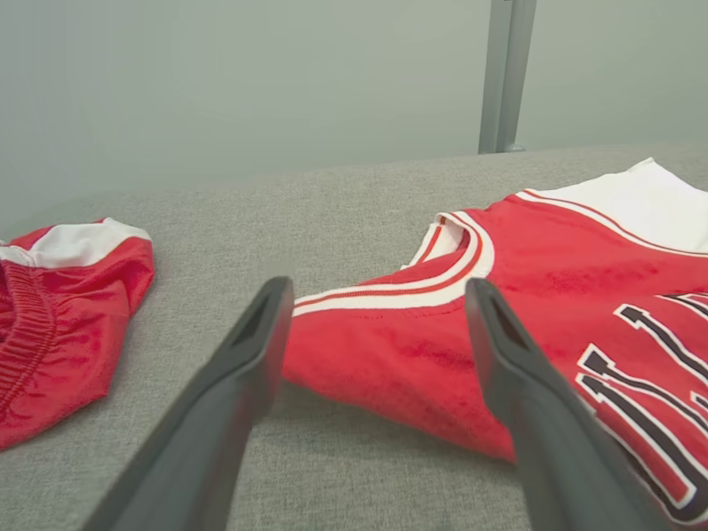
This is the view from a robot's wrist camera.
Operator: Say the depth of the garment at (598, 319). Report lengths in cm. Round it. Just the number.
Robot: 18
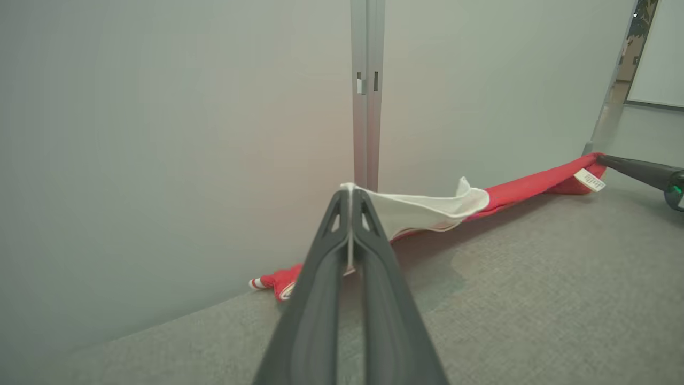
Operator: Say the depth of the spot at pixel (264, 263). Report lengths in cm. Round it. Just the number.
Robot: 48
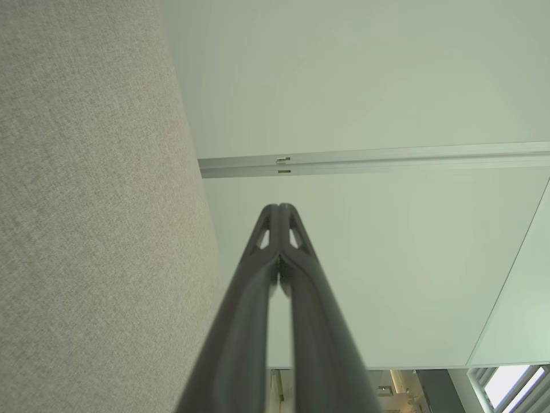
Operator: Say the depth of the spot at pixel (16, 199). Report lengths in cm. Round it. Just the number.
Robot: 14
